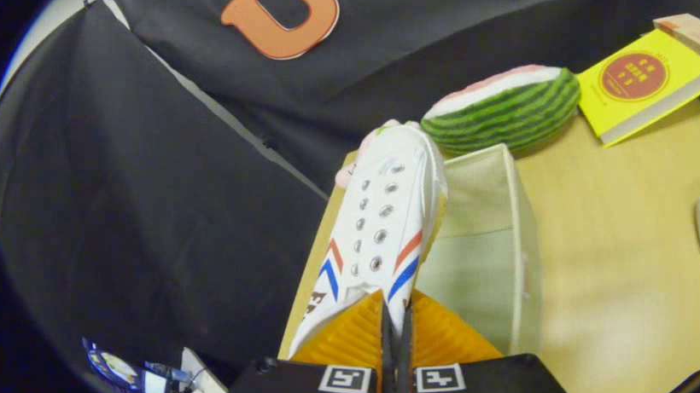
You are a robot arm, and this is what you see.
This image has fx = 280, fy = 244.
what's the real distance point (428, 268) to the watermelon slice at (509, 108)
In centimeters, please. Reply in plain English.
Close to 29.2 centimeters.
Point to the white shoe.
(385, 228)
